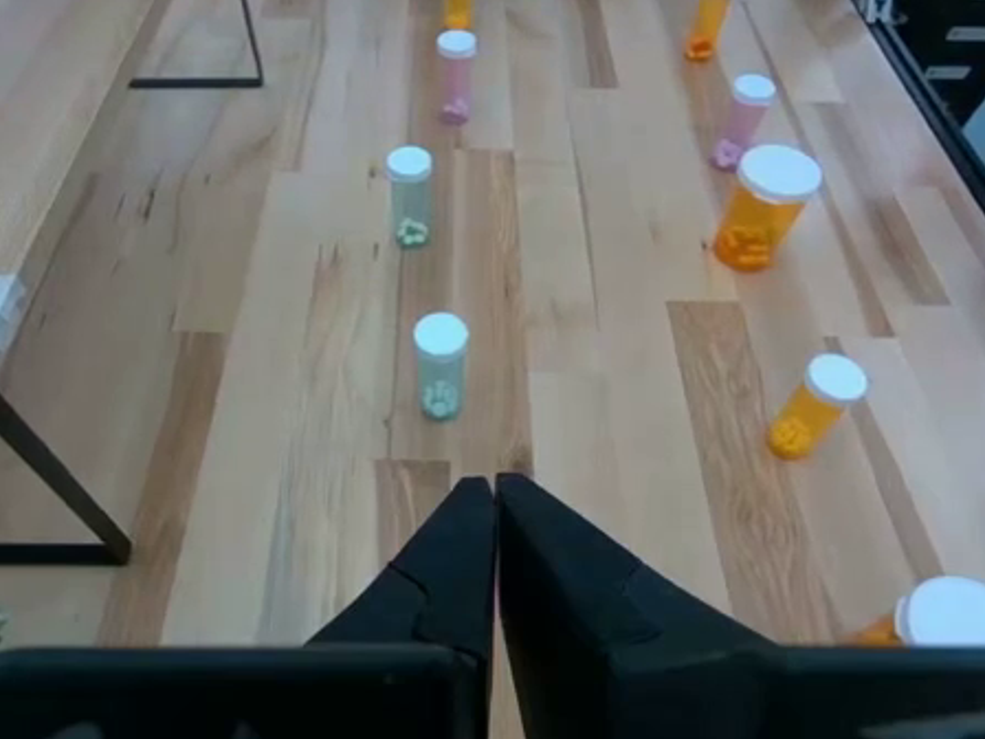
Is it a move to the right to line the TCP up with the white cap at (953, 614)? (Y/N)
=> Y
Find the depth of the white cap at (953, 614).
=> Estimated at 26.5 cm.
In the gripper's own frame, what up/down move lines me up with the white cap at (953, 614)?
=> It's 11.7 cm down in the gripper's frame.
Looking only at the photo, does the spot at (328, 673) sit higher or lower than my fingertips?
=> In the photo, the spot at (328, 673) appears lower than the fingertips.
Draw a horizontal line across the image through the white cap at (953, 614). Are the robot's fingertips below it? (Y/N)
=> N.
